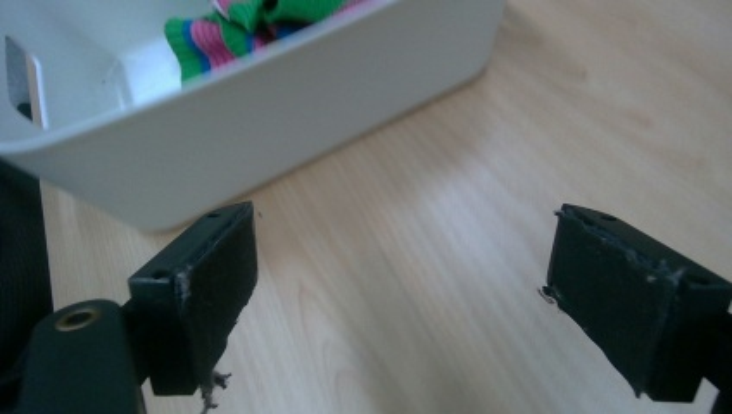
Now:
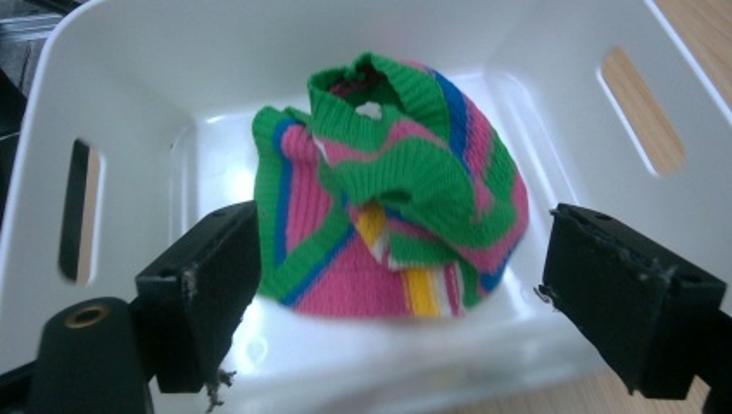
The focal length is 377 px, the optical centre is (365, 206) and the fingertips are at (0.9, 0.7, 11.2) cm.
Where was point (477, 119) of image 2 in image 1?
out of view
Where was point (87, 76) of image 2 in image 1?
out of view
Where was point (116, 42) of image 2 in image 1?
out of view
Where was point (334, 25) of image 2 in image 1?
out of view
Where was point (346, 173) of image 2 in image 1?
[237, 7]
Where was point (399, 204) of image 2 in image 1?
[275, 9]
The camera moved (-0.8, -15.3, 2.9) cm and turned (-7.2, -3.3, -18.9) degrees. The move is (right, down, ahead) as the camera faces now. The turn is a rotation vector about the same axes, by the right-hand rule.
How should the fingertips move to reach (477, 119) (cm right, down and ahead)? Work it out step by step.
Same point in image 1: out of view, so can't triangulate
Depth by eye ≈ 20.7 cm
Right of the camera = (x - centre x) * depth / focal length = (477 - 365) * 20.7 / 377 = 6.1 cm
Down from the camera = (y - centre y) * depth / focal length = (119 - 206) * 20.7 / 377 = -4.8 cm
From the fingertips = (right, down, depth) - fingertips = (6.1, -4.8, 20.7) - (0.9, 0.7, 11.2) = (5.2, -5.5, 9.5) cm
Would the fingertips close on that exact spot? no
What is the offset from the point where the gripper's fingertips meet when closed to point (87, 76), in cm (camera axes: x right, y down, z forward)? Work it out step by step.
Same point in image 1: out of view, so can't triangulate
Depth by eye ≈ 18.8 cm
Right of the camera ≈ -14.0 cm
Down from the camera ≈ -6.6 cm
From the fingertips = (right, down, depth) - fingertips = (-14.0, -6.6, 18.8) - (0.9, 0.7, 11.2) = (-14.9, -7.3, 7.6) cm
Would the fingertips close on that exact spot? no
